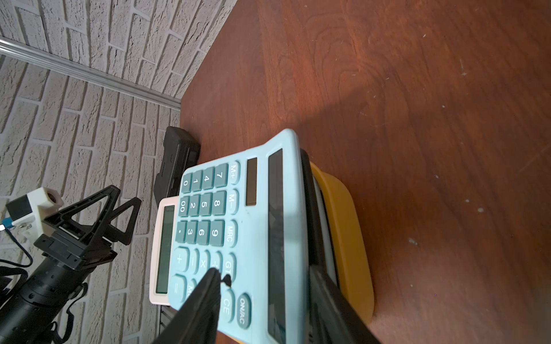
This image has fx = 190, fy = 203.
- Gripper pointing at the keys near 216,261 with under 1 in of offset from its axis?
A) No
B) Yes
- A) No
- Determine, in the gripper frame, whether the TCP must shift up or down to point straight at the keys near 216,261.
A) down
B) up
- A) down
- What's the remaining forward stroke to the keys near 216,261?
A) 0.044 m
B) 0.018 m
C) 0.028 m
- C) 0.028 m
